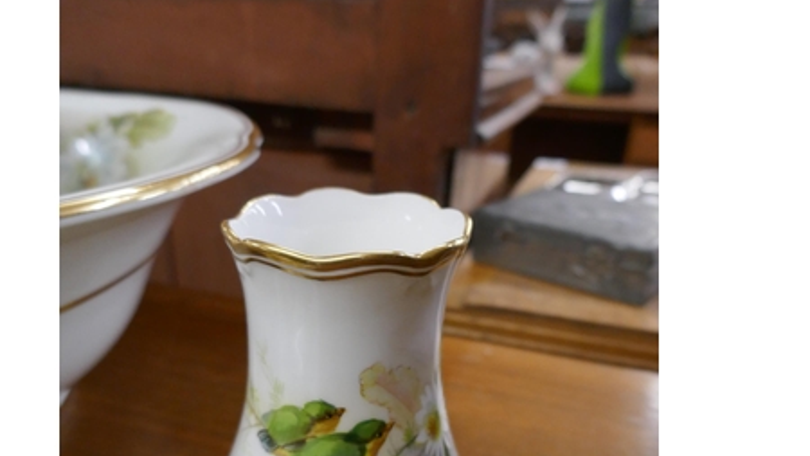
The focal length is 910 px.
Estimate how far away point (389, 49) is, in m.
0.507
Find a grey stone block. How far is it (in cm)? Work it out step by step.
Pixel: (578, 237)
Endpoints: (474, 229), (657, 242)
Size in the image = sqrt((657 - 474)**2 + (242 - 229)**2) = 183 px
Real size ~ 12.4 cm
Distance from the camera = focal length * real size / size in the image = 910 * 12.4 / 183 = 61.7 cm
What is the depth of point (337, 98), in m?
0.531
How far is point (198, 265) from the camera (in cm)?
67.7
